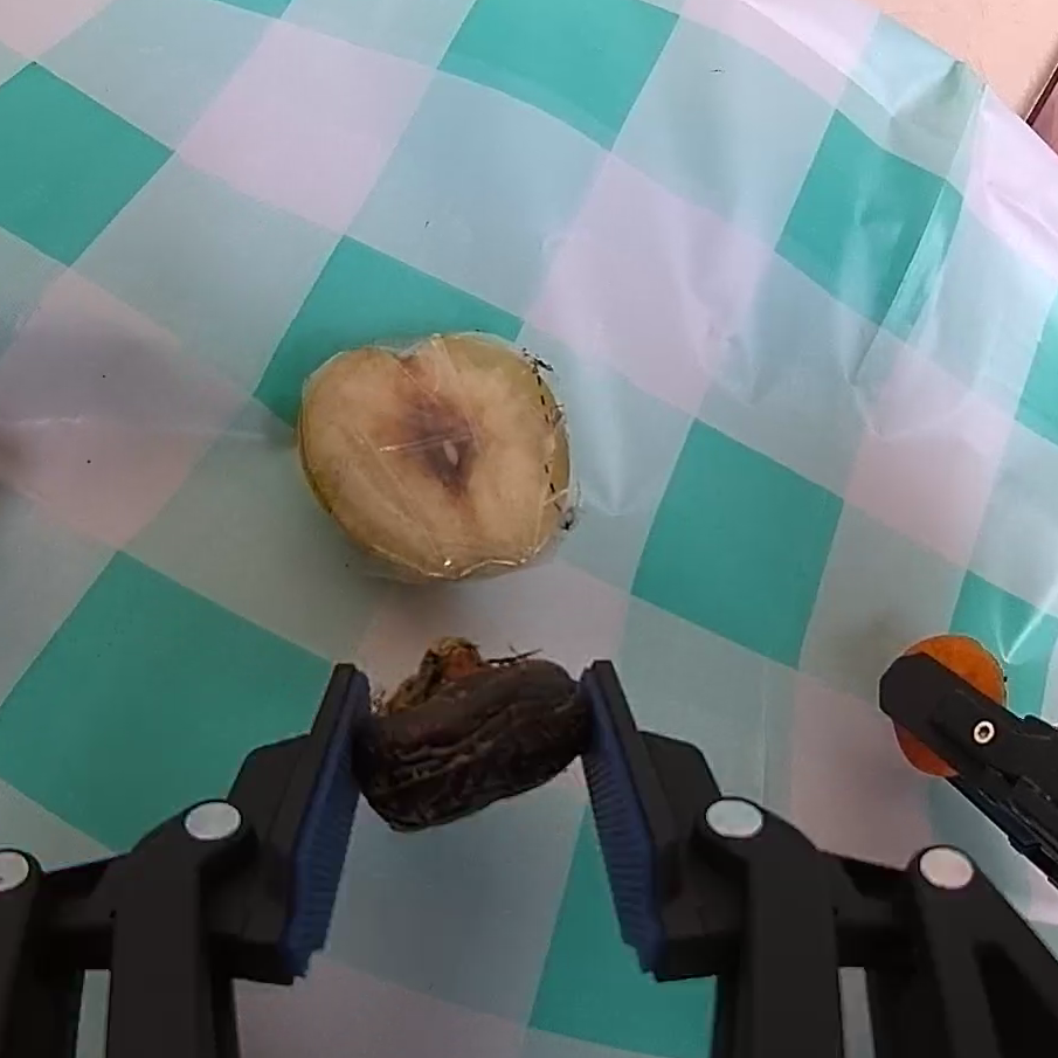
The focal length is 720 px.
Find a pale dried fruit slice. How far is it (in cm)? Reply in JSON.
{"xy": [437, 454], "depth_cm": 16.1}
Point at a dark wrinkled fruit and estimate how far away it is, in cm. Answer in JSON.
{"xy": [470, 733], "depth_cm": 10.3}
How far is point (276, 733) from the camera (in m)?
0.133
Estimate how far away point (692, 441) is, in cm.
20.3
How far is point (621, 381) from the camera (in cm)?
19.9
